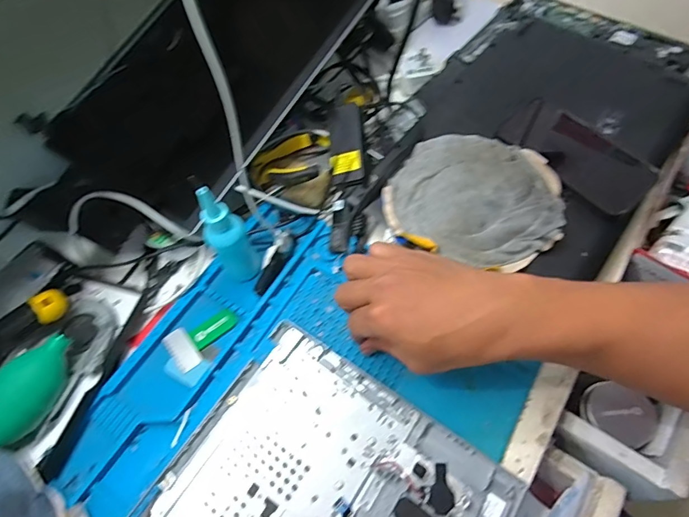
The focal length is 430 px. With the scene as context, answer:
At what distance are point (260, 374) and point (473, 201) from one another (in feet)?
0.826

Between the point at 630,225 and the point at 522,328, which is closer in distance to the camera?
the point at 522,328

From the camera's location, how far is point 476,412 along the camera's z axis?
35.8 centimetres

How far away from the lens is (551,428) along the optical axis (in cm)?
34.9

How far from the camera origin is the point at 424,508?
1.053 ft

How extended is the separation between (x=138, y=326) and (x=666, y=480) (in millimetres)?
480

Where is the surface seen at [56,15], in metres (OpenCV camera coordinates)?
(-0.295, -0.248, 0.442)

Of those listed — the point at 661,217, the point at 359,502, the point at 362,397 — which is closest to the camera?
the point at 359,502

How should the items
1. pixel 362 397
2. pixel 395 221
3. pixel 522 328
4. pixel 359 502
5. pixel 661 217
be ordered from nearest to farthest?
pixel 522 328 < pixel 359 502 < pixel 362 397 < pixel 395 221 < pixel 661 217

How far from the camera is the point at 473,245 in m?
0.392

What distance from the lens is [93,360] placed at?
15.38 inches

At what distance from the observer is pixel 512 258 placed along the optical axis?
388 mm

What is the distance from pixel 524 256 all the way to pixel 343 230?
172 millimetres

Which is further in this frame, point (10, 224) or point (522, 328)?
point (10, 224)

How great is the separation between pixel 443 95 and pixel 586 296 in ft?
1.007

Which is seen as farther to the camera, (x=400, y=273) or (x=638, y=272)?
(x=638, y=272)

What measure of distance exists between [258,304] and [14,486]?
9.16 inches

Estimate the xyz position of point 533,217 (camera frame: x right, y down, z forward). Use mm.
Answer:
(171, -37, 391)

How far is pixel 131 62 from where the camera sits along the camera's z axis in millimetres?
499

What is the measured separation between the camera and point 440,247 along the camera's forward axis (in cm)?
38.8

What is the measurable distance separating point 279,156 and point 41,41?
10.50 inches

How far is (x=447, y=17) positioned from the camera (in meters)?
0.618

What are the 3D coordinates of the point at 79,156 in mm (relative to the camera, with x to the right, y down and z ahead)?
(-288, -110, 469)
